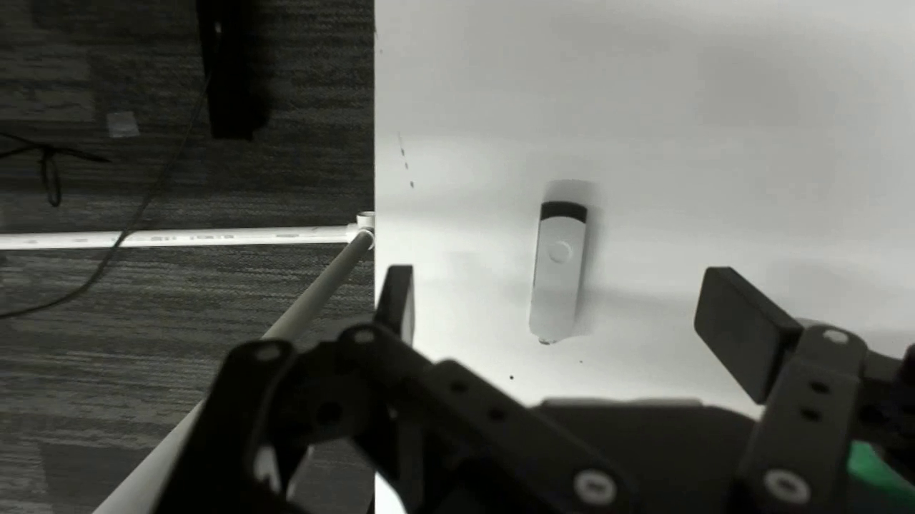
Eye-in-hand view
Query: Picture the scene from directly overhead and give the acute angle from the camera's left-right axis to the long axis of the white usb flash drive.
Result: Approximately 87°.
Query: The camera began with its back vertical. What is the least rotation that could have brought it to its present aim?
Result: Approximately 75°.
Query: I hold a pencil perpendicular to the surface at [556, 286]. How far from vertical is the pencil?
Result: Approximately 3°.
